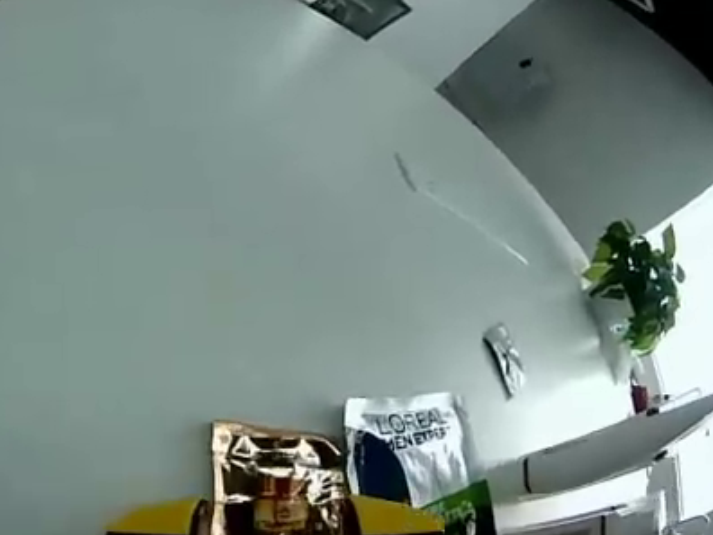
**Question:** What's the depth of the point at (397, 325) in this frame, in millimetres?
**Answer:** 239 millimetres

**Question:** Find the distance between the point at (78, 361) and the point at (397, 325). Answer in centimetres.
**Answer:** 18 centimetres

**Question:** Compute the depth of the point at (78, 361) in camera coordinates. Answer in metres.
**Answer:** 0.11 metres

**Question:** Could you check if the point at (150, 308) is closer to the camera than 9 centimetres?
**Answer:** No

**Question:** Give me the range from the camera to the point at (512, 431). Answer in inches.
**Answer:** 11 inches

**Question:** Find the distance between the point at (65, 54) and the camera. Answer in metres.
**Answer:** 0.18 metres

